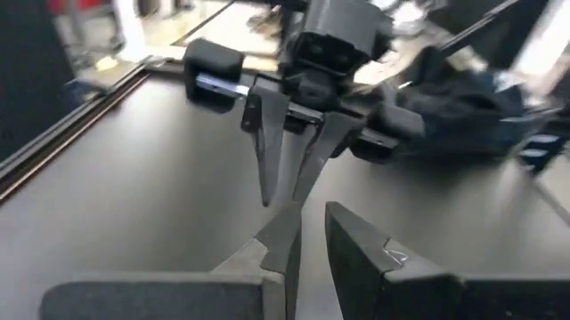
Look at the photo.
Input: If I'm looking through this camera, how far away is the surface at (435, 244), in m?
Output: 0.340 metres.
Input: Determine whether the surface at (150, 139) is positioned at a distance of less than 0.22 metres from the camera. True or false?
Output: False.
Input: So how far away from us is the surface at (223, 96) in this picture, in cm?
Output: 23.6 centimetres.
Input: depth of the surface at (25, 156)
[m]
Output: 0.356 metres.
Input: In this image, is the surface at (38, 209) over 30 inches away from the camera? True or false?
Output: False.
